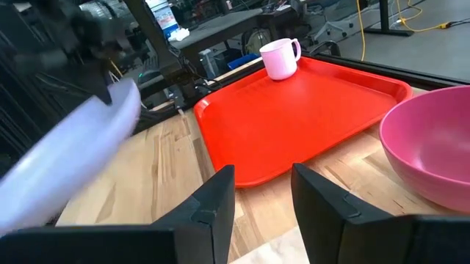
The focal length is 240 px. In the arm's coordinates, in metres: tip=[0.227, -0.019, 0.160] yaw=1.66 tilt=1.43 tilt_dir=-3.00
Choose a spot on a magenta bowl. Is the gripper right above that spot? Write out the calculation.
Magenta bowl: at (424, 125)
Where the gripper would land: below the image
Error right in the image ≈ 0.171 m
Error up in the image ≈ 0.164 m
Image right, in the arm's axes = (cos(yaw), sin(yaw)) = (cos(1.66), sin(1.66)) = (-0.089, 0.996)
Image up, in the arm's axes = (-sin(yaw), cos(yaw)) = (-0.996, -0.089)
Move = error right * image right + error up * image up = 0.171 * (-0.089, 0.996) + 0.164 * (-0.996, -0.089) = (-0.179, 0.156) m
New position = tip + move = (0.227, -0.019) + (-0.179, 0.156) = (0.048, 0.137) m
Length of the move = sqrt((-0.179)^2 + 0.156^2) = 0.237 m
Lined up (within 0.02 m)? 0.237 >= 0.02, so no
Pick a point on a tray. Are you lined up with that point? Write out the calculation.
Tray: at (273, 122)
Where the gripper would land: below the image
Error right in the image ≈ -0.003 m
Error up in the image ≈ 0.357 m
Image right, in the arm's axes = (cos(yaw), sin(yaw)) = (cos(1.66), sin(1.66)) = (-0.089, 0.996)
Image up, in the arm's axes = (-sin(yaw), cos(yaw)) = (-0.996, -0.089)
Move = error right * image right + error up * image up = -0.003 * (-0.089, 0.996) + 0.357 * (-0.996, -0.089) = (-0.355, -0.035) m
New position = tip + move = (0.227, -0.019) + (-0.355, -0.035) = (-0.128, -0.054) m
Length of the move = sqrt((-0.355)^2 + (-0.035)^2) = 0.357 m
Lined up (within 0.02 m)? 0.357 >= 0.02, so no
